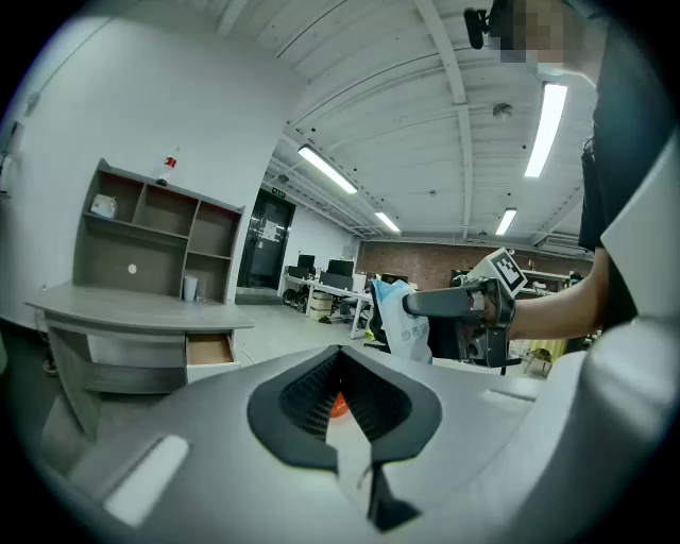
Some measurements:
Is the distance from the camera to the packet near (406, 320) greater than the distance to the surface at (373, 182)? no
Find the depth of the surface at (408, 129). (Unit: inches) approx. 61 inches
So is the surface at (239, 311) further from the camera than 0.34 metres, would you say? yes
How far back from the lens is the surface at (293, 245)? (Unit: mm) approx. 4283 millimetres
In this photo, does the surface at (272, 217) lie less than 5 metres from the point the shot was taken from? yes
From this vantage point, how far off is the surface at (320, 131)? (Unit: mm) approx. 1874 millimetres
